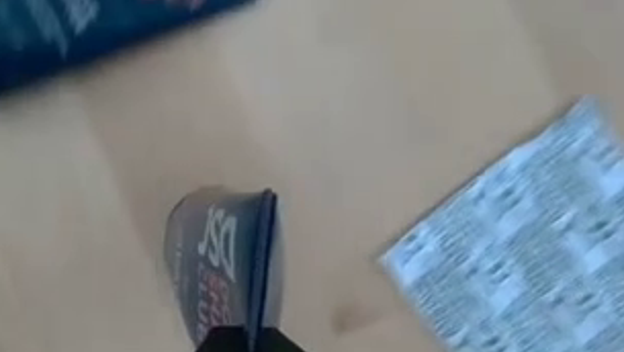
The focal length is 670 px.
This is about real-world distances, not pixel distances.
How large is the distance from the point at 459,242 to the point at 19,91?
0.152 meters

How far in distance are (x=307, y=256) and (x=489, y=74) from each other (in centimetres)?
8.2

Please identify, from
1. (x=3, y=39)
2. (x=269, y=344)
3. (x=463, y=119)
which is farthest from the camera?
(x=463, y=119)

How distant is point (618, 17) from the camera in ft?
0.777

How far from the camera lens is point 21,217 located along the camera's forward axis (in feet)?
0.683

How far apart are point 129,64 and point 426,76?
0.313 ft

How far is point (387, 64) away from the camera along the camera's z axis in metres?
0.226

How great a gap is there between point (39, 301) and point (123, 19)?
0.314 feet

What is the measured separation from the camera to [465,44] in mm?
230

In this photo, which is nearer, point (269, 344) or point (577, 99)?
point (269, 344)

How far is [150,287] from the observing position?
0.215 meters

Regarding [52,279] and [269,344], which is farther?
[52,279]

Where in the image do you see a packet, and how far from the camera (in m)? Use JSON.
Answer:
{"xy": [559, 271], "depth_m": 0.234}

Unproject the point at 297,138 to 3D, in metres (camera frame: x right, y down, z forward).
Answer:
(-0.005, -0.012, 0.222)

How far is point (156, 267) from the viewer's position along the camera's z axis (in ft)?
0.705

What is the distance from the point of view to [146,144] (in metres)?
0.214

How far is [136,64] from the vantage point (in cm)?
21.4

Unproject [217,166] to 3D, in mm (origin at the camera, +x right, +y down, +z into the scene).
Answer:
(-31, -3, 218)
